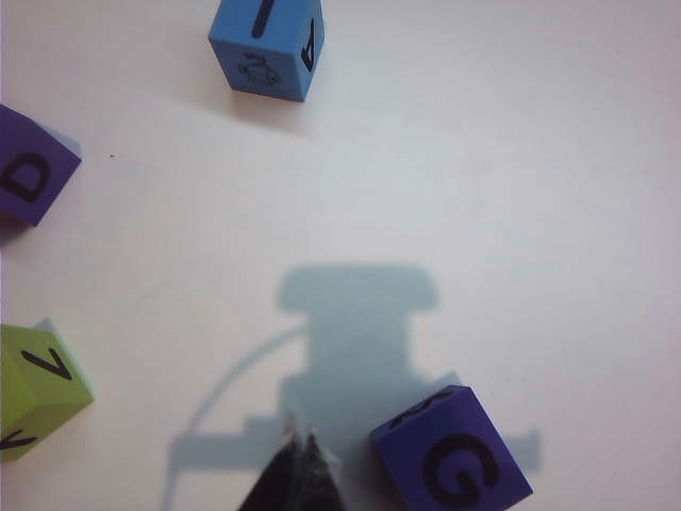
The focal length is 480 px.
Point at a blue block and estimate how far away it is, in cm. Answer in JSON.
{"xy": [266, 42], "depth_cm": 26.8}
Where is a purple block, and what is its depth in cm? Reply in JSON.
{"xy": [36, 165], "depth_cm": 27.9}
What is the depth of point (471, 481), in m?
0.209
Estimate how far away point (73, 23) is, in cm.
33.5
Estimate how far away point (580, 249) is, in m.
0.284
